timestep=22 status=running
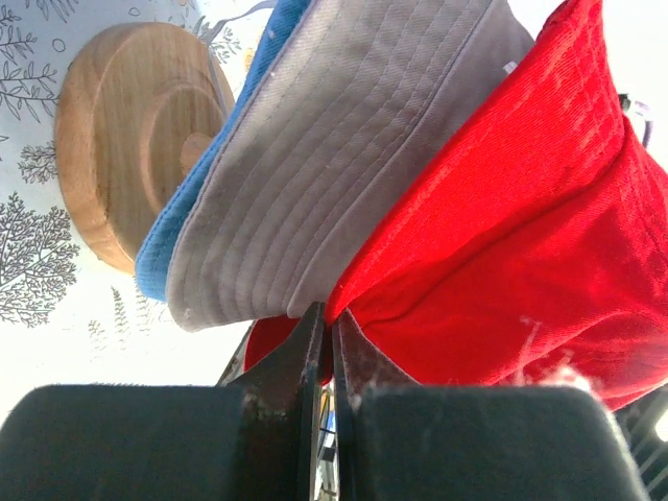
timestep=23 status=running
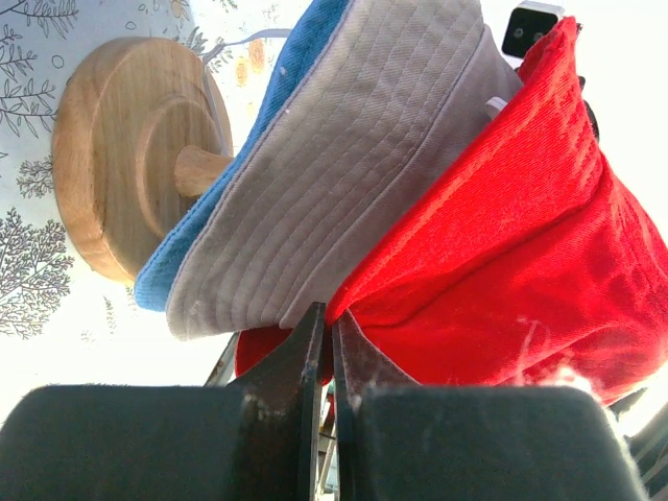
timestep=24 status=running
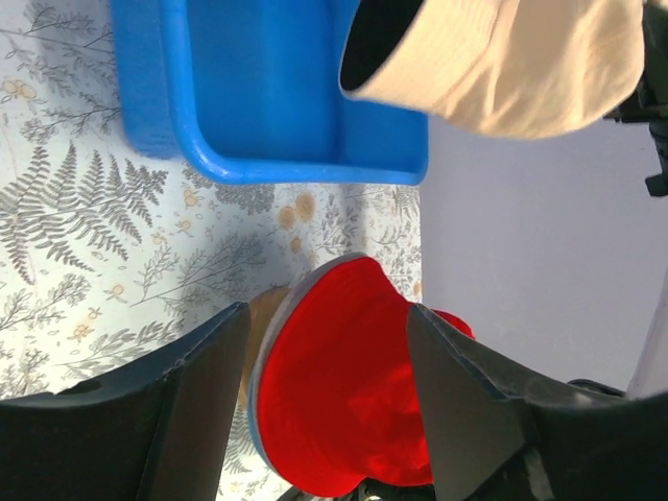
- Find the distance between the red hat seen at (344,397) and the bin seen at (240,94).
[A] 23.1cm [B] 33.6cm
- B
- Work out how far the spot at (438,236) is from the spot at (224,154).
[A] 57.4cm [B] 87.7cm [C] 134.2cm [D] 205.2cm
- A
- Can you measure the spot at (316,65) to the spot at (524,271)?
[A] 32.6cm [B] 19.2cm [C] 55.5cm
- C
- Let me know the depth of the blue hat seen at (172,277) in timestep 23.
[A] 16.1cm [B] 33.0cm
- A
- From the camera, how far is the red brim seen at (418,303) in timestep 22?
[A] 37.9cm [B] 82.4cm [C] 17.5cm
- C
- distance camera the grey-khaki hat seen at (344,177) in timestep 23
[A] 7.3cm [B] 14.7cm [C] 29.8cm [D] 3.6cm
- B
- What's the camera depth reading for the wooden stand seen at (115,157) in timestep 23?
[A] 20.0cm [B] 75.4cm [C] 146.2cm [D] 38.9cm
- A
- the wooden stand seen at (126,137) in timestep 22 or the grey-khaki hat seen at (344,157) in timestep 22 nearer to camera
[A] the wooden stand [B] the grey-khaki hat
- B
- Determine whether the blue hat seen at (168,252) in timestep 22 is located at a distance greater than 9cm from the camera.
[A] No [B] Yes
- B
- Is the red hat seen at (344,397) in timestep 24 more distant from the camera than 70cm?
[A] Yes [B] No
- B
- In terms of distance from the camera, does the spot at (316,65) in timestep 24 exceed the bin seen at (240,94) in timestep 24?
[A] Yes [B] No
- A
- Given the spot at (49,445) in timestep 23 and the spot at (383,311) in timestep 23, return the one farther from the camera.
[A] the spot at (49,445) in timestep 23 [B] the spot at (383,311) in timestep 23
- B
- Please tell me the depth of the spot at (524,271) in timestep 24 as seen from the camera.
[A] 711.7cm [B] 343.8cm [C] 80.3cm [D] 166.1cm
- C
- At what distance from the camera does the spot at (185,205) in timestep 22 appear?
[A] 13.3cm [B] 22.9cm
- A
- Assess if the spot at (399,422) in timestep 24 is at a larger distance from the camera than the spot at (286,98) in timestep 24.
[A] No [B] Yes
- A
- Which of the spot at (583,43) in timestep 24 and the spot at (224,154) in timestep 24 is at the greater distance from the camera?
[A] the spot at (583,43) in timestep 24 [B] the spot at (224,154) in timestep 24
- B
